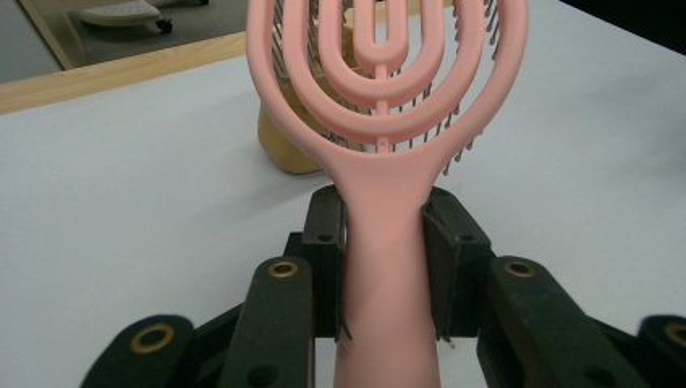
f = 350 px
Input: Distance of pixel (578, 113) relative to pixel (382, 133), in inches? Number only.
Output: 12.4
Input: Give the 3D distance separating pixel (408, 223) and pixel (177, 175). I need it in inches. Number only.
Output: 8.7
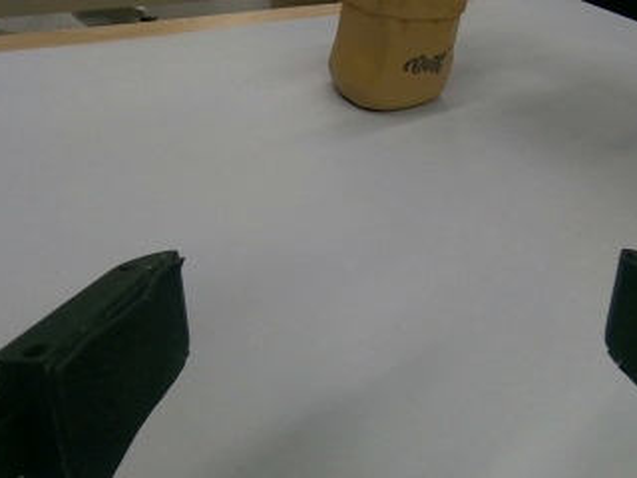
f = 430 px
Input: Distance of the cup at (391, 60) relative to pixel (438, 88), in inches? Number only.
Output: 1.9
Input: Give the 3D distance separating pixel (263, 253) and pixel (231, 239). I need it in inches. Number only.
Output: 0.6
